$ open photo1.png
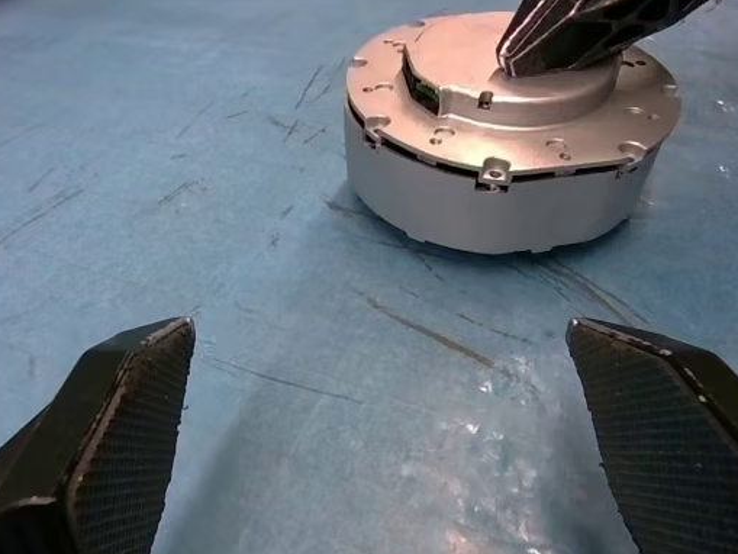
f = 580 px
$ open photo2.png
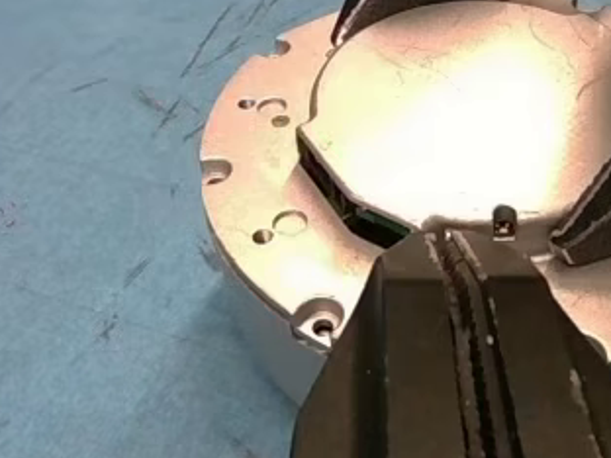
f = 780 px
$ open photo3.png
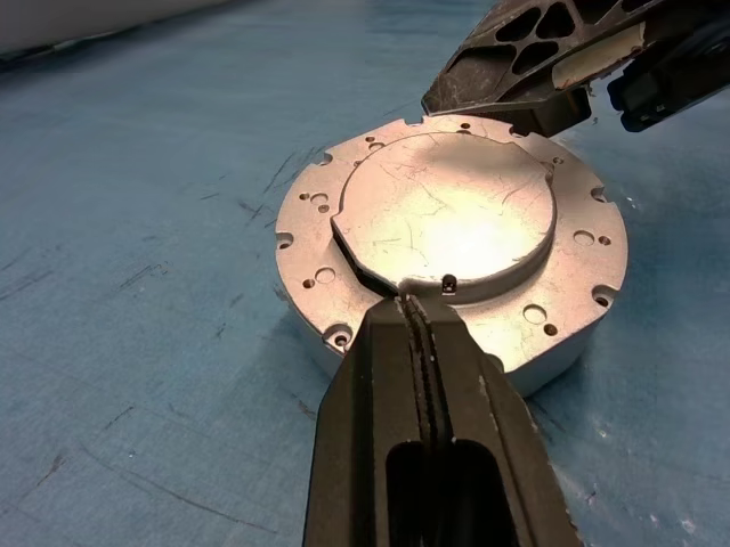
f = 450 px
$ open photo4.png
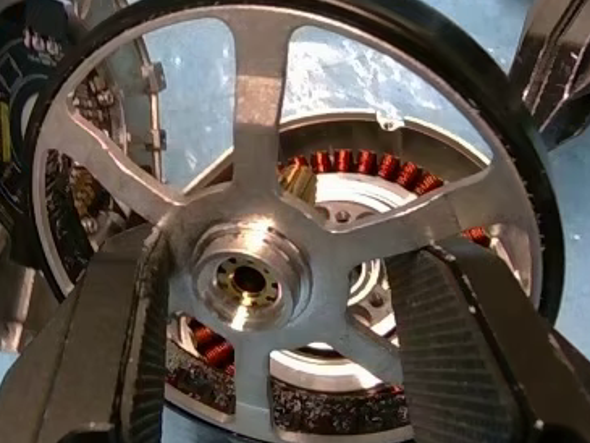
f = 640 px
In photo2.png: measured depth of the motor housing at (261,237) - 0.119 metres
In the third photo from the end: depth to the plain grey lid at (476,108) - 0.120 metres
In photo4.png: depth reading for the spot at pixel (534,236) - 0.090 metres
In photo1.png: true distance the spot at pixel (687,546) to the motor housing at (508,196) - 0.092 metres
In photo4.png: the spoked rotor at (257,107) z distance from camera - 0.089 metres
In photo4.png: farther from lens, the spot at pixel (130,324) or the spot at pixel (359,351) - the spot at pixel (359,351)
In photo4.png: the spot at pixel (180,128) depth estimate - 0.233 metres
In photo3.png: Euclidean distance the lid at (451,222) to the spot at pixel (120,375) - 0.112 metres
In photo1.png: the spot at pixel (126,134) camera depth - 0.247 metres
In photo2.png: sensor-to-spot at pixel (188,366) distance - 0.146 metres
